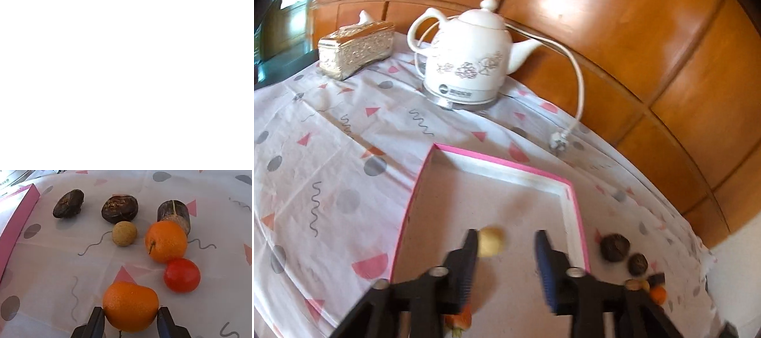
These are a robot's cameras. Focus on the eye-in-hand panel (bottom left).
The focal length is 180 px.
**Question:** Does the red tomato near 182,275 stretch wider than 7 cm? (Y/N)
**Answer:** N

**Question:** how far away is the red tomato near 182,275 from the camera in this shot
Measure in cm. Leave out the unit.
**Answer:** 13.7

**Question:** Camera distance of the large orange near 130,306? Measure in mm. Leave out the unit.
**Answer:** 110

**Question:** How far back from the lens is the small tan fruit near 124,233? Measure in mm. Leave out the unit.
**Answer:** 177

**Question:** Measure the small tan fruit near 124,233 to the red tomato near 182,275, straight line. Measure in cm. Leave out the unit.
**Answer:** 7.4

